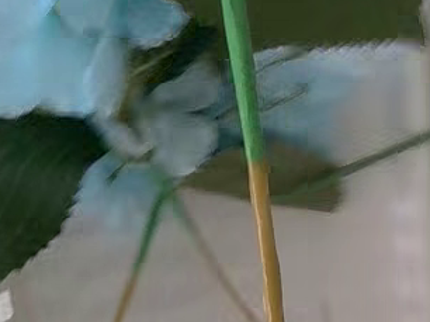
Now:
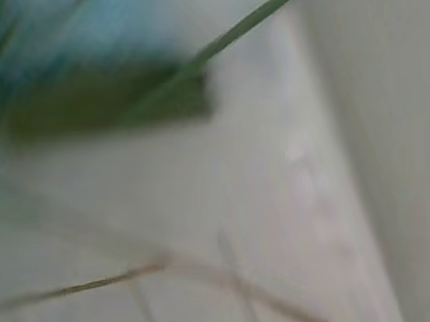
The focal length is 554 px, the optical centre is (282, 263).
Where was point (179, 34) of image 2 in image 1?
[337, 143]
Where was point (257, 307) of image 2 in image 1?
out of view
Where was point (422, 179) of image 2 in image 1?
out of view
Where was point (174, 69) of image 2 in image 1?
[327, 169]
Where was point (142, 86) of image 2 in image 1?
[300, 178]
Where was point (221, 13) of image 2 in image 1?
[374, 133]
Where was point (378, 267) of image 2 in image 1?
out of view
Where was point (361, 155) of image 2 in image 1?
out of view
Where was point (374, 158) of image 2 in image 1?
out of view
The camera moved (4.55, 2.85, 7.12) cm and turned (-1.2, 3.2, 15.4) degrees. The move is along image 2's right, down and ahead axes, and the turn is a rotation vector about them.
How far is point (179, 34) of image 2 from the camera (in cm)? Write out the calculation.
Match in image 1: (337, 143)
Lens distortion: small
Corrected for the turn = (337, 143) rotated by (1.2, -3.2, -15.4) degrees = (271, 125)
Shift in x = 271 − 179 = 92 px
Pixels from centre = 271 − 282 = -11 px
Depth = (focal length × move right − pixels from centre × move ahead) / shift = (554 × 4.55 − (-11) × 7.12) / 92 = (2520.7 − (-78.32)) / 92 = 2599.02 / 92 = 28.3 cm
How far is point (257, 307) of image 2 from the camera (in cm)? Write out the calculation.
Match in image 1: out of view, so can't triangulate
Estimated depth ≈ 30.1 cm
